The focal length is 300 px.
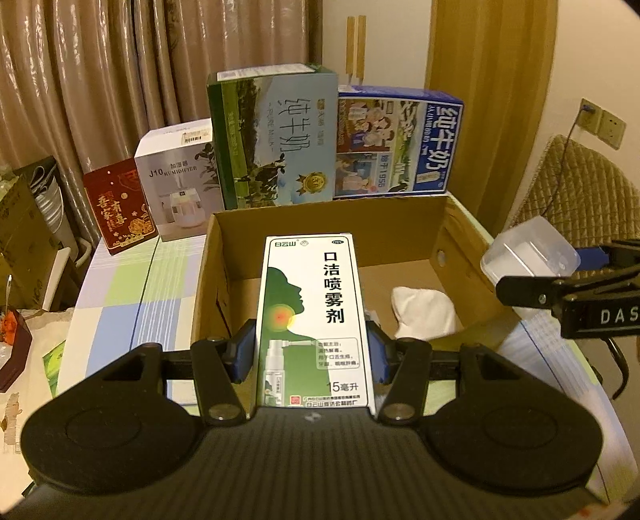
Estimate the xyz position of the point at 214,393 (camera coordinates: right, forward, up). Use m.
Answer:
(-0.025, 0.067, -0.035)

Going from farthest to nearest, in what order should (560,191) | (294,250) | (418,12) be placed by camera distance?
(560,191) → (418,12) → (294,250)

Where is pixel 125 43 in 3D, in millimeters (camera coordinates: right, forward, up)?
(-804, 835, 901)

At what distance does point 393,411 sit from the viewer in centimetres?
6.0

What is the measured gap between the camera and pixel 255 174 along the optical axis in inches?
19.08

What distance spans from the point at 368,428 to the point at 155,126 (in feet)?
4.743

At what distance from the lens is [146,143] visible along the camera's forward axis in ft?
1.380

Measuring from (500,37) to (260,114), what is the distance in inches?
26.25

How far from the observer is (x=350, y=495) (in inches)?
1.49

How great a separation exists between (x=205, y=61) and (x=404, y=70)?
2.825 feet

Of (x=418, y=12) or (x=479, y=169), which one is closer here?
(x=418, y=12)

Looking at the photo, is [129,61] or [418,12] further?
[129,61]

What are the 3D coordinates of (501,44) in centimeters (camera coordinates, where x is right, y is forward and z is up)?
(48.6, 51.3, 54.7)

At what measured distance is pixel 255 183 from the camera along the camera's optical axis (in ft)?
1.631

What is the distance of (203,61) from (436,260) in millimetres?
1199

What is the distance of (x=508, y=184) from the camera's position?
86.6 cm

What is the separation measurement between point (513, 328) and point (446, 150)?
1.432ft

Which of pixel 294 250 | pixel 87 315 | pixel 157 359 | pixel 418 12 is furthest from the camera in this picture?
pixel 418 12

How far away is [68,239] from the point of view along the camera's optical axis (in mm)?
1170

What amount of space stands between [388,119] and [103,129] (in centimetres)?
132.9

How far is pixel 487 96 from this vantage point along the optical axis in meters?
0.613

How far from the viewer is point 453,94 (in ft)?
1.947

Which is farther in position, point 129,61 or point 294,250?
point 129,61
